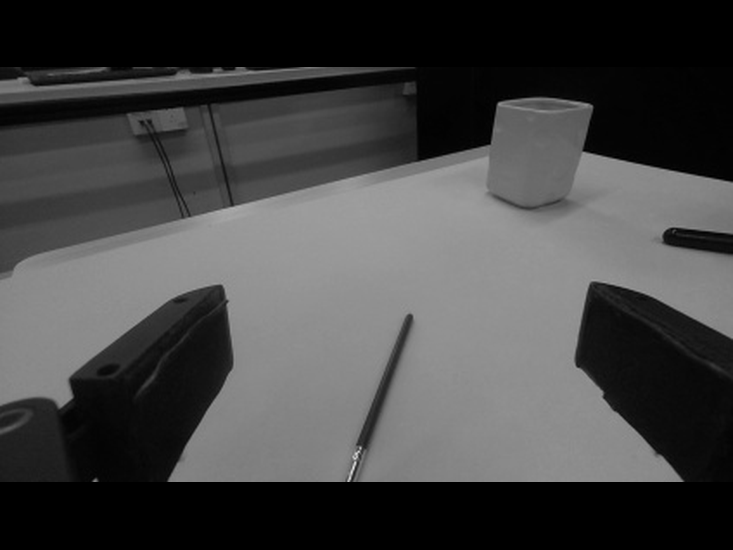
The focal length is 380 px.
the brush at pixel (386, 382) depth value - 22.6 centimeters
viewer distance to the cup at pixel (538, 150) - 40.0 centimeters
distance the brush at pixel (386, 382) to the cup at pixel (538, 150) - 31.4 centimeters
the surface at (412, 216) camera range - 43.5 centimeters
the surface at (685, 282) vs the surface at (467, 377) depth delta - 7.8 centimeters
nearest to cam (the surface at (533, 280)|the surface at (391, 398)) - The surface at (391, 398)
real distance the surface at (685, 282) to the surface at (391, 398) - 27.4 centimeters
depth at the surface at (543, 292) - 30.3 centimeters
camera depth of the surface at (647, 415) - 7.3 centimeters
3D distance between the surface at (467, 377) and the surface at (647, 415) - 16.3 centimeters
